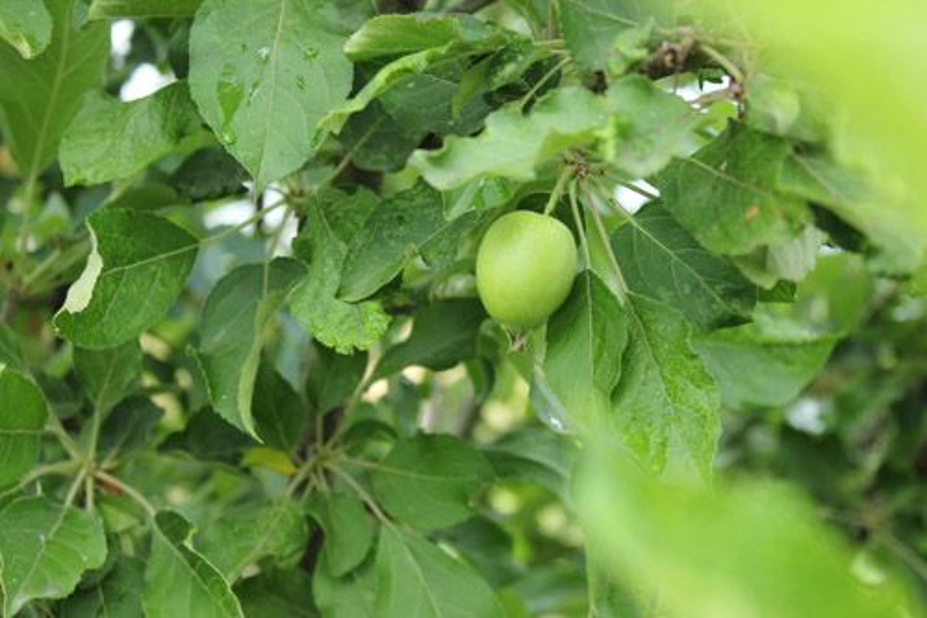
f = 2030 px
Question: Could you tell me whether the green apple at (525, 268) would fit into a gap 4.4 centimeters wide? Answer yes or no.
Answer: yes

